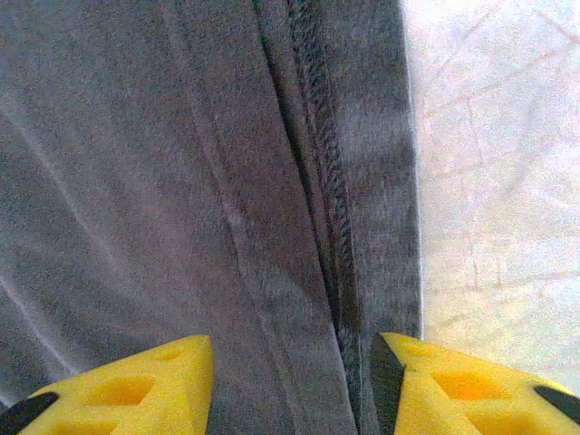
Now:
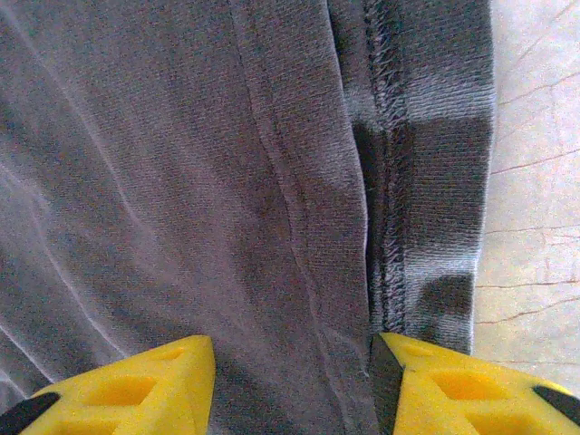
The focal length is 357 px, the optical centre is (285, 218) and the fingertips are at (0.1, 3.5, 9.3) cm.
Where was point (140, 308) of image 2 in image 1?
[91, 320]
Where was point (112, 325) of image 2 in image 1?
[63, 339]
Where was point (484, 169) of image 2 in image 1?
[413, 187]
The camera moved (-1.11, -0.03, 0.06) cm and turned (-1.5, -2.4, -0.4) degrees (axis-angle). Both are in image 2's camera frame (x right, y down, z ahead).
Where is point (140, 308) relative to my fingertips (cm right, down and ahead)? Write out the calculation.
In image 1: (91, 320)
Lens distortion: small
Without the rotation = (91, 320) rotated by (1.5, 2.4, 0.4) degrees = (111, 307)
Disparity in x = 111 - 140 = -29 px
Pixels from centre = 111 - 285 = -174 px
Depth = (focal length * move right - pixels from centre * move ahead) / disparity = (357 * (-1.11) - (-174) * 0.06) / (-29) = (-396.27 - (-10.44)) / (-29) = -385.83 / (-29) = 13.3 cm
Right of the camera = (x - centre x) * depth / focal length = (140 - 285) * 13.3 / 357 = -5.4 cm
Down from the camera = (y - centre y) * depth / focal length = (308 - 218) * 13.3 / 357 = 3.4 cm
From the fingertips = (right, down, depth) - fingertips = (-5.4, 3.4, 13.3) - (0.1, 3.5, 9.3) = (-5.5, -0.1, 4.0) cm
Would the fingertips close on that exact spot? no
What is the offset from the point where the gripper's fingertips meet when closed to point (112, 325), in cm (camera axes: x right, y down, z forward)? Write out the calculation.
In image 1: (63, 339)
Lens distortion: small
Without the rotation = (63, 339) rotated by (1.5, 2.4, 0.4) degrees = (84, 324)
Disparity in x = 84 - 112 = -28 px
Pixels from centre = 84 - 285 = -201 px
Depth = (focal length * move right - pixels from centre * move ahead) / disparity = (357 * (-1.11) - (-201) * 0.06) / (-28) = (-396.27 - (-12.06)) / (-28) = -384.21 / (-28) = 13.7 cm
Right of the camera = (x - centre x) * depth / focal length = (112 - 285) * 13.7 / 357 = -6.6 cm
Down from the camera = (y - centre y) * depth / focal length = (325 - 218) * 13.7 / 357 = 4.1 cm
From the fingertips = (right, down, depth) - fingertips = (-6.6, 4.1, 13.7) - (0.1, 3.5, 9.3) = (-6.7, 0.6, 4.4) cm
Would the fingertips close on that exact spot? no
